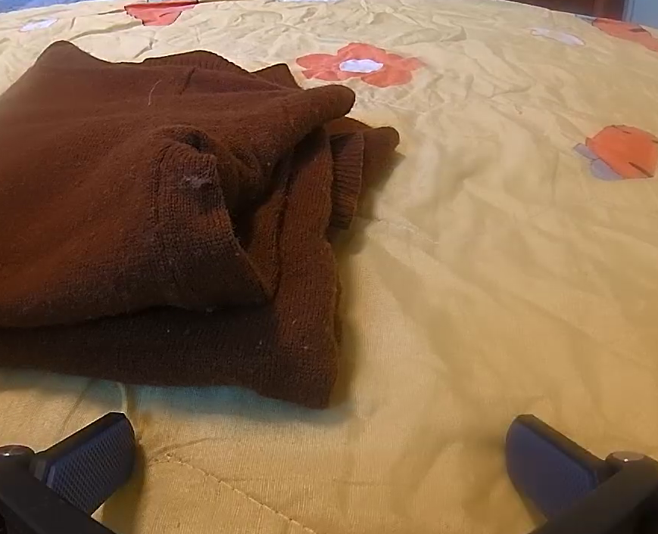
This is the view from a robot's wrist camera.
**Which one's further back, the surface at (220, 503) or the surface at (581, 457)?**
surface at (220, 503)

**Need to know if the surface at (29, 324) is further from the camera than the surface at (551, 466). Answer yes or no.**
Yes.

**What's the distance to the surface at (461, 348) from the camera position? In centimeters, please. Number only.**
16.8

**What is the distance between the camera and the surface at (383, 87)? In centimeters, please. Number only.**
36.1

